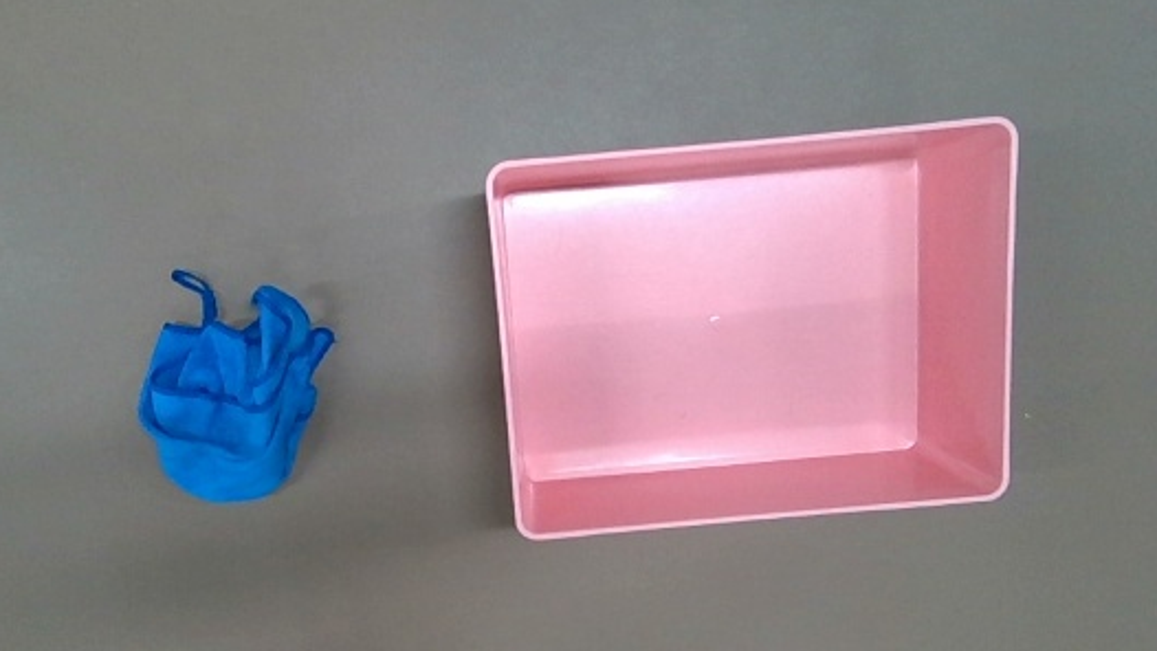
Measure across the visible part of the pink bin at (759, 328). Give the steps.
Physical size ≈ 33.1 cm
Edges: (503, 352), (1011, 307)
Size in the image = sqrt((1011 - 503)^2 + (352 - 307)^2) = 510 px
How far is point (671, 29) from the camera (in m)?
0.584
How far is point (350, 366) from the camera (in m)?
0.637
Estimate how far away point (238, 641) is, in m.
0.681
